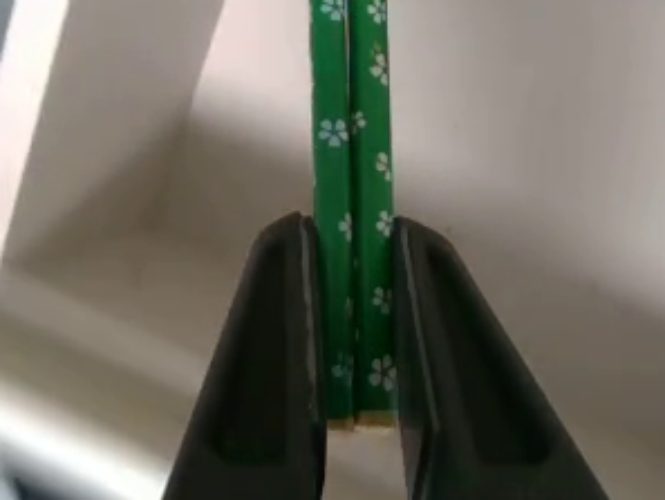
the spot at pixel (x=547, y=57) depth estimate: 33.6 centimetres.
foreground pick, the spot at pixel (x=191, y=312) vs the spot at pixel (x=202, y=211): The spot at pixel (x=191, y=312).
the spot at pixel (x=202, y=211) / the spot at pixel (x=12, y=234) distance: 12.7 centimetres.
the spot at pixel (x=164, y=93) → the spot at pixel (x=191, y=312) length: 10.7 centimetres.
farther item, the spot at pixel (x=164, y=93) vs the spot at pixel (x=12, y=234): The spot at pixel (x=164, y=93).
the spot at pixel (x=612, y=133) distance to camera: 33.8 centimetres.
